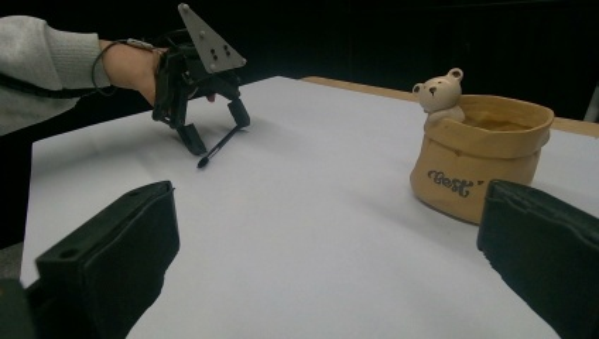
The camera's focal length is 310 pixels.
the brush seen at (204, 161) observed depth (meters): 0.356
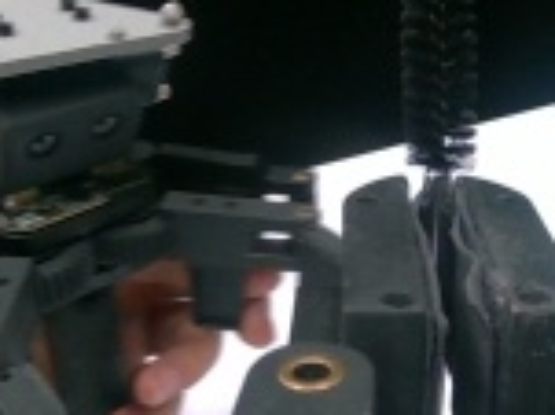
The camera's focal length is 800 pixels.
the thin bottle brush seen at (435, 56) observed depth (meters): 0.112
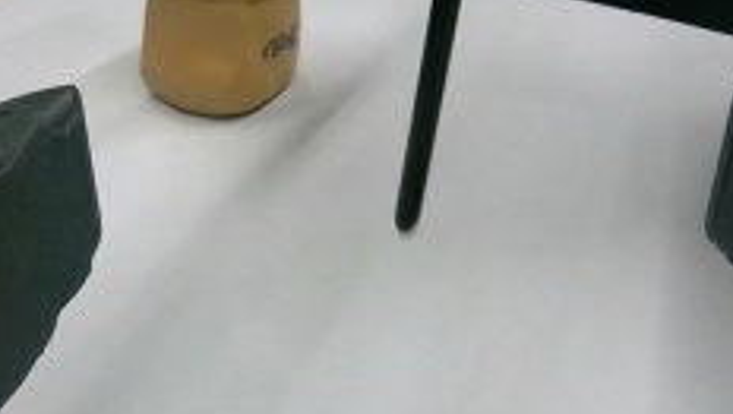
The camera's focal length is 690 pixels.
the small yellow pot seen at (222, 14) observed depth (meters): 0.296
